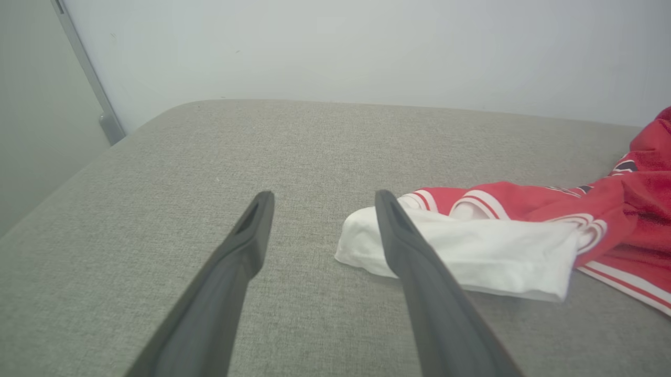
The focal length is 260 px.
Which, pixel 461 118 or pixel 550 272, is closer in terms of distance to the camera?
pixel 550 272

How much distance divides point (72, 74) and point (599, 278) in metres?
0.986

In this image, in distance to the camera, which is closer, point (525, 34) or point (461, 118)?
point (461, 118)

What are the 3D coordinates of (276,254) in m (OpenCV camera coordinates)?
(-0.044, 0.058, 0.199)

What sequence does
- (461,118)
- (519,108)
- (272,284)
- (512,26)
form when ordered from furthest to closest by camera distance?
(519,108) → (512,26) → (461,118) → (272,284)

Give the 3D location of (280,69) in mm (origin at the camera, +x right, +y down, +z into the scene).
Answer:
(-125, -257, 597)

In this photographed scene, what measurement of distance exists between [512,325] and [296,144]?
26.8cm

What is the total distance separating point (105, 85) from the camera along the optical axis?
2.156ft

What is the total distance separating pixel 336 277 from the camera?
186mm

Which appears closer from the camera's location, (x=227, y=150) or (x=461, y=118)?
(x=227, y=150)

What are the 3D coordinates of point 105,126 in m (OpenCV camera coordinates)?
(-0.634, -0.149, 0.691)

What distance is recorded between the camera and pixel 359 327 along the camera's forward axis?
164 millimetres

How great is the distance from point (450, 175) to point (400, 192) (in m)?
0.065

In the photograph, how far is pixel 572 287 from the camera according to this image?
18.0cm

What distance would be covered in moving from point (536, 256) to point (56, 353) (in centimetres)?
29.9

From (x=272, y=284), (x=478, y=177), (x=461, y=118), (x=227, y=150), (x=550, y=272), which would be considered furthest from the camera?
(x=461, y=118)

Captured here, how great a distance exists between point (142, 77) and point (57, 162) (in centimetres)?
28.1

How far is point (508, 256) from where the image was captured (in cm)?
14.7

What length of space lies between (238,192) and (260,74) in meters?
0.452

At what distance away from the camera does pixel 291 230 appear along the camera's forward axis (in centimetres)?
21.6

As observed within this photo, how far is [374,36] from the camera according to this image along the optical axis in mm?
538

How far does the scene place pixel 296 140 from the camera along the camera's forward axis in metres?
0.330

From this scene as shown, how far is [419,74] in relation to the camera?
0.576 m
